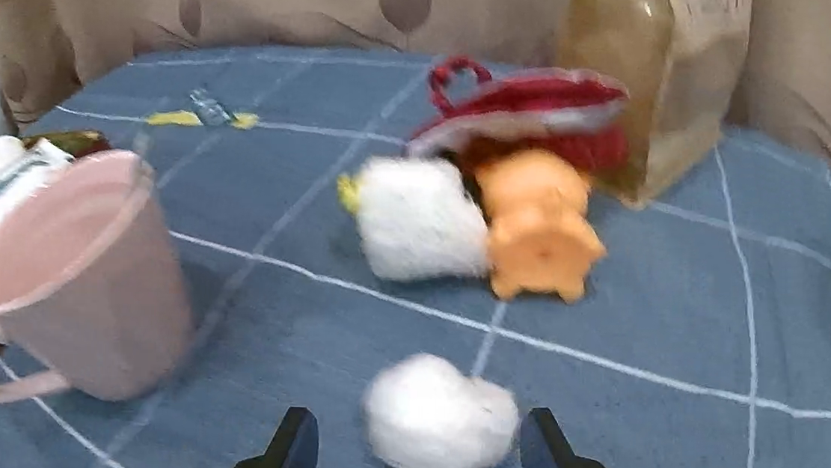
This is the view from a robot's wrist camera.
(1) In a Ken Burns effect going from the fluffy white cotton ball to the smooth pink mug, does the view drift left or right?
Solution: left
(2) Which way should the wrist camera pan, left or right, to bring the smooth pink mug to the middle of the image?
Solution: left
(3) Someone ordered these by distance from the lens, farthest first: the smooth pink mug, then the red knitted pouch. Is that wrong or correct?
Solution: wrong
